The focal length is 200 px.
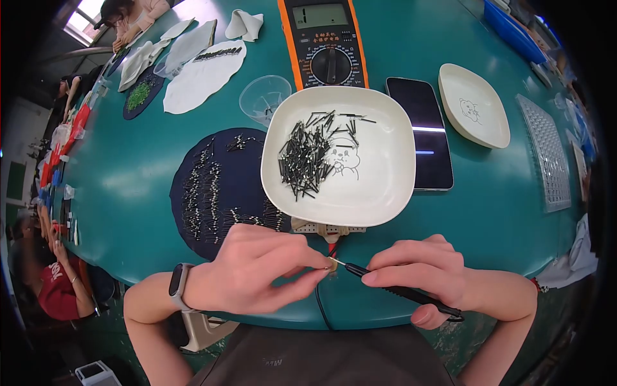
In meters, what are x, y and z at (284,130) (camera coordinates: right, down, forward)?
(-0.017, -0.082, 0.204)

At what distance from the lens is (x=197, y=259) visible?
25.1cm

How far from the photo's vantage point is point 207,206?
250 millimetres

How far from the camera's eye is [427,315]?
9.8cm

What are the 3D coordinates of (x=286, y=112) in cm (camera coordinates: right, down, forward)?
(-1.5, -10.2, 19.8)

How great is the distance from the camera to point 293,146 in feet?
0.681

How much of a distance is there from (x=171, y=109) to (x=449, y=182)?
473 mm

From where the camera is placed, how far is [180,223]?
255 millimetres

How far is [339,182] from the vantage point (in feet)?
0.644

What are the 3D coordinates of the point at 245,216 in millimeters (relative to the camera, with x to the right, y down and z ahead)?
(-69, 12, 241)

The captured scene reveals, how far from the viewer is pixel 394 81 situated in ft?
0.713

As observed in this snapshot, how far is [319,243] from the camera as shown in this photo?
8.59 inches

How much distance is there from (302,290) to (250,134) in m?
0.207

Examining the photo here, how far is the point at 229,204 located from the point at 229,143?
0.283ft

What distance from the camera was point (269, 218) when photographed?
23.8 cm
